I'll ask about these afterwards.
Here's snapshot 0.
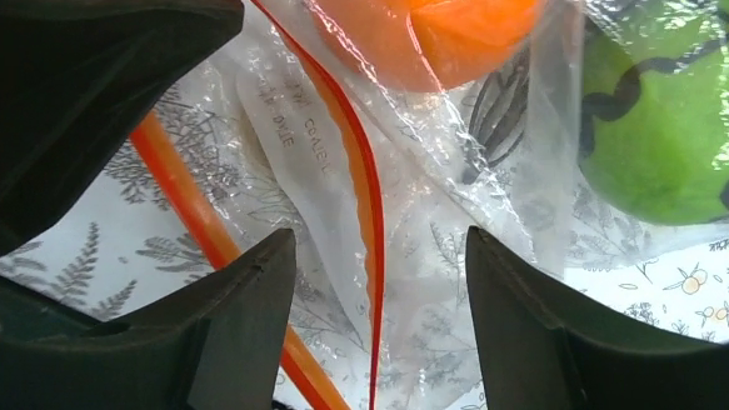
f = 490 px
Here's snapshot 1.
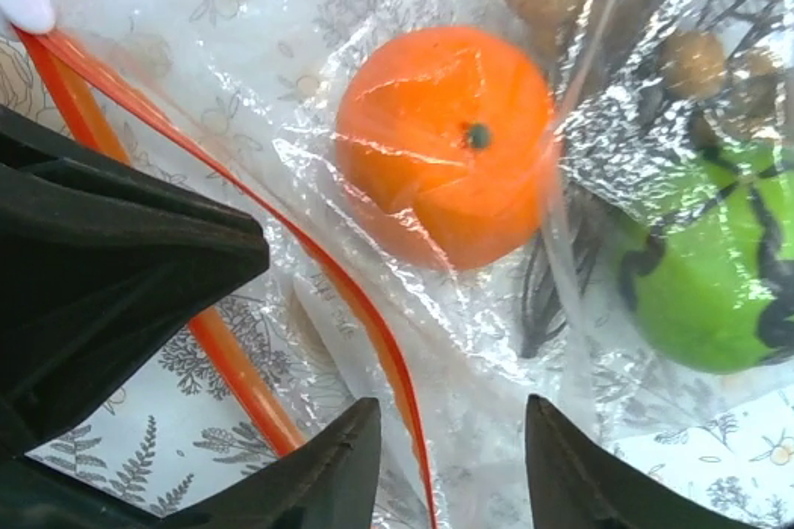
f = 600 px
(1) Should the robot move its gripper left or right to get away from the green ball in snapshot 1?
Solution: Left
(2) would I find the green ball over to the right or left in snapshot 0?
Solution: Right
